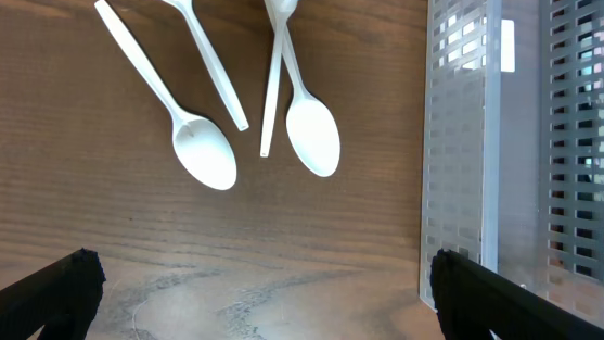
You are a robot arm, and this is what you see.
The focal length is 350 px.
How much approach distance remains between the fingertips and the white utensil at (201, 145)? Answer: Roughly 15.9cm.
